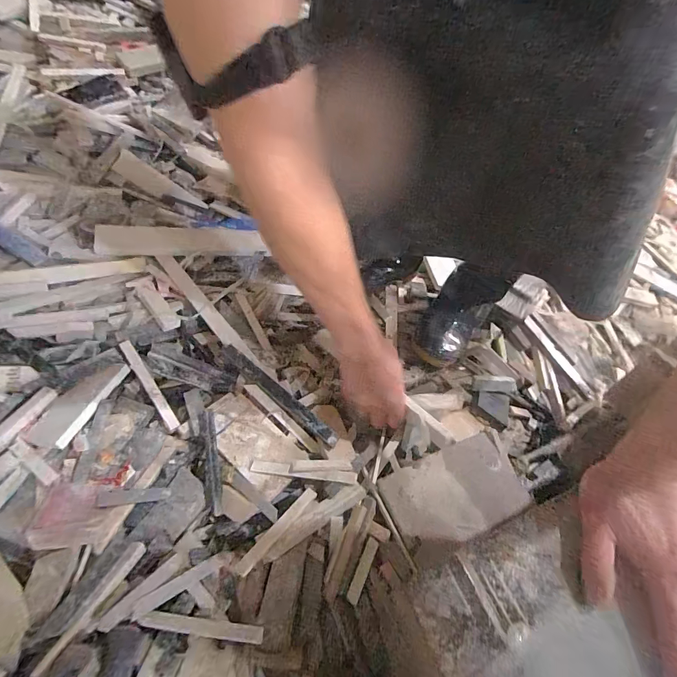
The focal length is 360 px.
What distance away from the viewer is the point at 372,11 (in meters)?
0.36

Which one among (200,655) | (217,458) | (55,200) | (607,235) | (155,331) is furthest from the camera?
(55,200)

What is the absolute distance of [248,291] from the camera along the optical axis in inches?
24.20

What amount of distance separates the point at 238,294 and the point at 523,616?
1.698 feet

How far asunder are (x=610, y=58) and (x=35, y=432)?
68.0 centimetres

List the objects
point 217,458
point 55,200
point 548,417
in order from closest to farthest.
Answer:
point 217,458 → point 55,200 → point 548,417

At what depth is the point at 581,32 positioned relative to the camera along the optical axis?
0.31m

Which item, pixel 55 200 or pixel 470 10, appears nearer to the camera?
pixel 470 10

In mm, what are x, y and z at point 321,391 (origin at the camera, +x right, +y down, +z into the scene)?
(-25, 80, 540)

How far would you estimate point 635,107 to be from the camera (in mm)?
297

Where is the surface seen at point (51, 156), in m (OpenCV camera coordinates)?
(-0.491, -0.312, 0.616)

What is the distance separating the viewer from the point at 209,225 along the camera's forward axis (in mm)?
624

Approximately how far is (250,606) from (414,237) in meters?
0.51

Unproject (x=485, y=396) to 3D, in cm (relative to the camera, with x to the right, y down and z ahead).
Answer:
(26.0, 10.3, 63.8)

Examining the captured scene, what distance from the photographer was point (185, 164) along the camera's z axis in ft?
2.32

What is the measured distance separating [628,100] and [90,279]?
2.181ft

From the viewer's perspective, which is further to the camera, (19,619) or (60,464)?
(60,464)

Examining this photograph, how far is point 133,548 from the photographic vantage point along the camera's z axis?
1.201 ft

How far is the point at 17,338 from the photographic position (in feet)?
1.53

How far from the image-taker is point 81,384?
0.46 m

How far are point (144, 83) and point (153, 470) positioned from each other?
30.14 inches

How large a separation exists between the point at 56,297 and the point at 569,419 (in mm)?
873

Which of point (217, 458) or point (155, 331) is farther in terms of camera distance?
point (155, 331)
